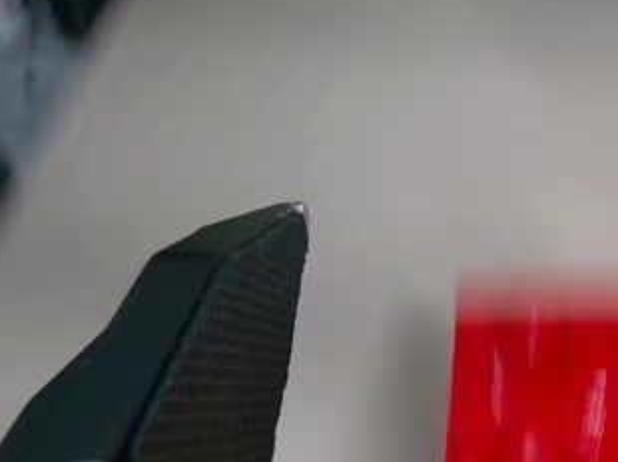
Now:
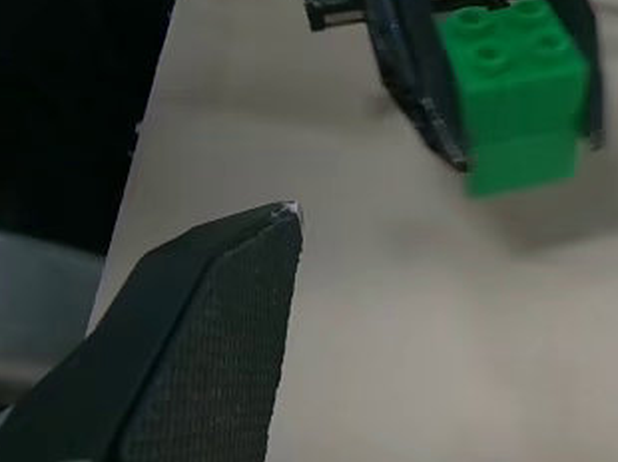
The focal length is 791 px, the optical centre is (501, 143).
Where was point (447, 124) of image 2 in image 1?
moved
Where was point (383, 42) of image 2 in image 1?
moved
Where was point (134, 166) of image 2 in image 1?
out of view
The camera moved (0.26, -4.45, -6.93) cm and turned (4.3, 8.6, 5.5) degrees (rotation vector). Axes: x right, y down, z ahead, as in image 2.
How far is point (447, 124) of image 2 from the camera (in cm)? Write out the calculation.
Match in image 1: it moved, so can't triangulate
Depth by eye ≈ 20.8 cm
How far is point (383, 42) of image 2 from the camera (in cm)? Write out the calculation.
Match in image 1: it moved, so can't triangulate
Depth by eye ≈ 22.7 cm
